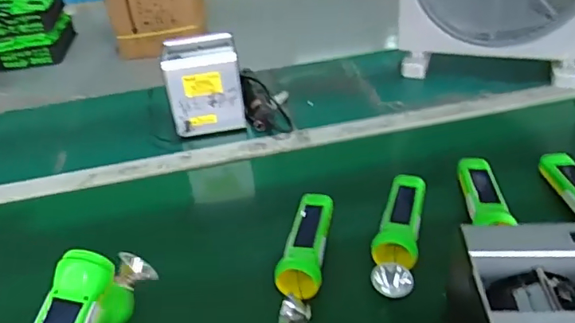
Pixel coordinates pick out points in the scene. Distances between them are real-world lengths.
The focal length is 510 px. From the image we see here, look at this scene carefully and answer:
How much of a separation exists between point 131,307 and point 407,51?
0.749 meters

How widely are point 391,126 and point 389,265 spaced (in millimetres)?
380

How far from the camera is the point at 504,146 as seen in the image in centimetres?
101.3

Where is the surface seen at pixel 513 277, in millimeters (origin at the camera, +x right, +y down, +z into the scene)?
(203, 104, 455)

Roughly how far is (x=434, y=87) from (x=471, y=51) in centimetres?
9.9

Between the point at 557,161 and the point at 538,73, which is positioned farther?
the point at 538,73

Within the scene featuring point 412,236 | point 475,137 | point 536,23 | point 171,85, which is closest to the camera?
point 412,236

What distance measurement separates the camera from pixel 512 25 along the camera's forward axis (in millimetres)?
952

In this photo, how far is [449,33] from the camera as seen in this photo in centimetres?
100.2

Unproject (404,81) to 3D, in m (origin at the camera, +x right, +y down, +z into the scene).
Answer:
(0.244, -0.167, 1.056)

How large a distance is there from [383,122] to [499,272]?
1.611 ft

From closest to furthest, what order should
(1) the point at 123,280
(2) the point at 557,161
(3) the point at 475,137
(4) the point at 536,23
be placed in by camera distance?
(1) the point at 123,280, (2) the point at 557,161, (4) the point at 536,23, (3) the point at 475,137

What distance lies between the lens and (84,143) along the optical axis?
3.145 feet

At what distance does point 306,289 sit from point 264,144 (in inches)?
13.72

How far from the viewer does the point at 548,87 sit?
95.5 centimetres

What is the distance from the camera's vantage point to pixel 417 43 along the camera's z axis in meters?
1.031

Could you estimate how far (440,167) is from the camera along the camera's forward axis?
1.096m

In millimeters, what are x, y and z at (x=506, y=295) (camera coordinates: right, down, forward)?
(191, 117, 439)

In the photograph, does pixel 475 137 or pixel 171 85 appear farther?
pixel 475 137

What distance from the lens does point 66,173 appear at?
852 millimetres

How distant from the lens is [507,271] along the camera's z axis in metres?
0.449

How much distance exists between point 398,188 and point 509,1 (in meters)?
0.478

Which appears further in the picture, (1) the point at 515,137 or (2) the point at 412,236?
(1) the point at 515,137
